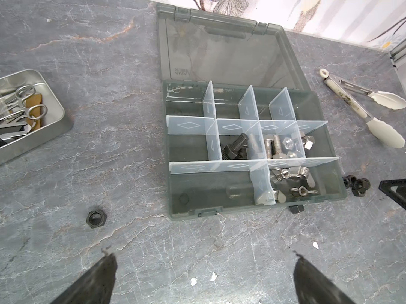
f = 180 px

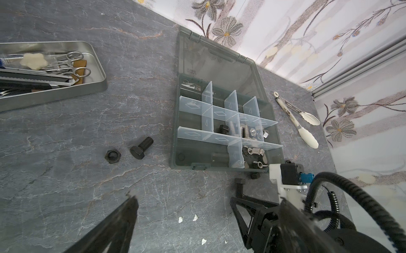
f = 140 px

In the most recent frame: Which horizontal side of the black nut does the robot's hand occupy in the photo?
Right.
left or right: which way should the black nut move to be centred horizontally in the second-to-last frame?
Right.
